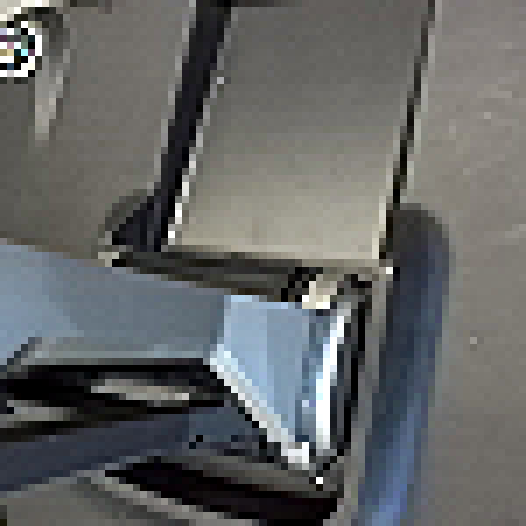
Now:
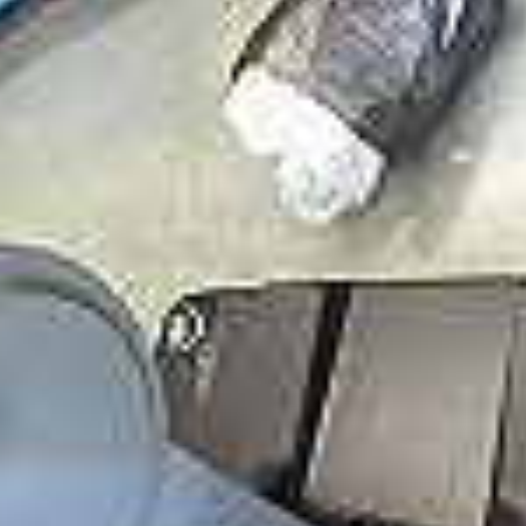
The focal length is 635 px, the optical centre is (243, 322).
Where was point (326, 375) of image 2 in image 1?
[199, 102]
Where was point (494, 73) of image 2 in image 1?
out of view
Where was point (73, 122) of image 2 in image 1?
out of view
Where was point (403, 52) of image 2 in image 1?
out of view
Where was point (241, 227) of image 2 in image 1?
out of view
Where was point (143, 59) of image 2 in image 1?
out of view
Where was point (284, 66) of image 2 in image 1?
out of view
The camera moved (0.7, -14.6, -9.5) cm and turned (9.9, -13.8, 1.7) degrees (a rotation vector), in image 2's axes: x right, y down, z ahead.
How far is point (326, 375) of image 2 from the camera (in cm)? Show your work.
Match in image 1: (199, 102)
Lens distortion: small
Without the rotation = (199, 102) rotated by (-9.9, 13.8, -1.7) degrees = (347, 217)
Shift in y = 217 - 375 = -158 px
Pixels from centre = 217 - 322 = -105 px
Depth = (focal length * move down - pixels from centre * move ahead) / shift = (635 * (-14.6) - (-105) * (-9.5)) / (-158) = (-9271 - 997.5) / (-158) = -10268.5 / (-158) = 65.0 cm
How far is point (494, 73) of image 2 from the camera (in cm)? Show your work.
Match in image 1: out of view, so can't triangulate
Depth ~ 85.4 cm
